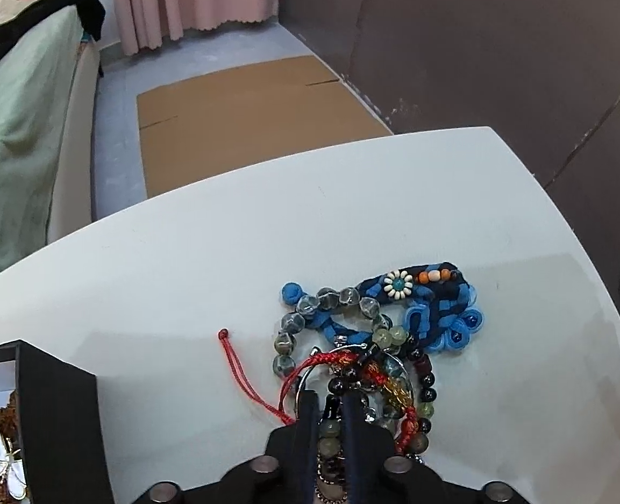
Q: Could you estimate how far point (360, 286) is from the camera? Answer in cm.
A: 15.2 cm
Q: Q: distance between point (557, 204) and point (360, 286)? Answer in cm.
A: 56.5 cm
Q: Length of the straight line joining point (239, 400) and point (129, 275)? Answer in cm.
A: 8.7 cm
Q: closer to camera: point (557, 204) or point (54, 403)?
A: Point (54, 403)
Q: What's the distance to point (129, 275) from the camera position? Answer in cm.
A: 15.5 cm
Q: If I'm looking through this camera, how far away is point (200, 473)? Answer in cm.
A: 11.0 cm
Q: How far away does point (85, 399) sit from the point where this was shot? Answer in cm.
A: 10.9 cm
